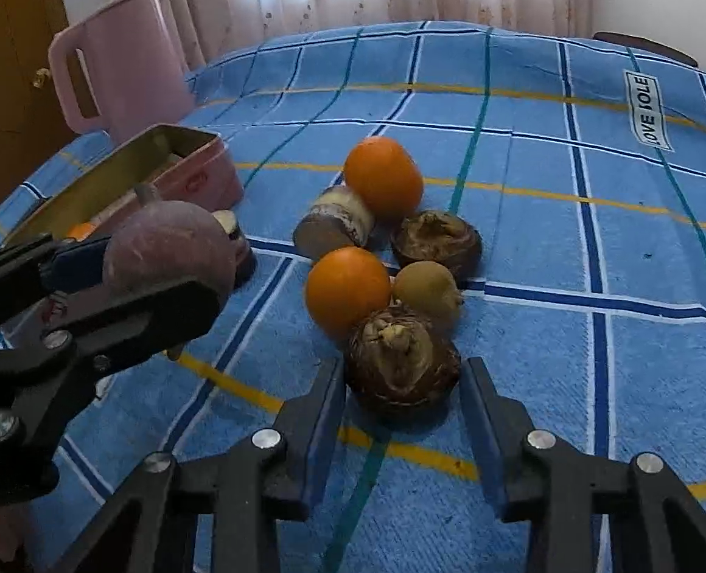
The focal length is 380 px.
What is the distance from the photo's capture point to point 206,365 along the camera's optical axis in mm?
157

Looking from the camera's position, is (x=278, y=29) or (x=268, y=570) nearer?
(x=268, y=570)

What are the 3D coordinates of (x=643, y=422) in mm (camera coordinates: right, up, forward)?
(99, -50, 95)

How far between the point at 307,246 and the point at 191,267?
79 millimetres

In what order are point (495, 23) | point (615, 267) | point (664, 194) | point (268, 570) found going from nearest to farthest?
point (268, 570), point (615, 267), point (664, 194), point (495, 23)

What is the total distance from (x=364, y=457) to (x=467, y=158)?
0.20m

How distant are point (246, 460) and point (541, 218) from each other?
17.7cm

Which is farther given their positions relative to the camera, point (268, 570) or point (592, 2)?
point (592, 2)

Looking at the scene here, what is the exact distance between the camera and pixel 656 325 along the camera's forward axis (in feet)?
0.38

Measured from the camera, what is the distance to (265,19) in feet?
2.93

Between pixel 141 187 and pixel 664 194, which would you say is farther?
pixel 664 194

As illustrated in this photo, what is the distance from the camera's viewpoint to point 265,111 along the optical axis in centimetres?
37.5

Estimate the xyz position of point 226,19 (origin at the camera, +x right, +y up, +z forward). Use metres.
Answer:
(-0.400, 0.763, 0.841)

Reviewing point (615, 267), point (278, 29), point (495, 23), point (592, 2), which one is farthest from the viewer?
point (592, 2)

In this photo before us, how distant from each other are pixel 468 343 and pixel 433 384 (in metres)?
0.03

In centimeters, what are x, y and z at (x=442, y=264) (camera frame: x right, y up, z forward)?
(3.7, 0.9, 15.1)

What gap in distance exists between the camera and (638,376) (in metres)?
0.11

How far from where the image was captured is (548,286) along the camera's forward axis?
14.7 cm

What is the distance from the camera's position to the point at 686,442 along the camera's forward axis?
8.2 centimetres

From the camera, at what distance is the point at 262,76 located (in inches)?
16.50

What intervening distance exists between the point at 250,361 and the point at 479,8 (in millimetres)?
1718

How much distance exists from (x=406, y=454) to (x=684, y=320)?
131mm

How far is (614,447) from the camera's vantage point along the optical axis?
0.09 m
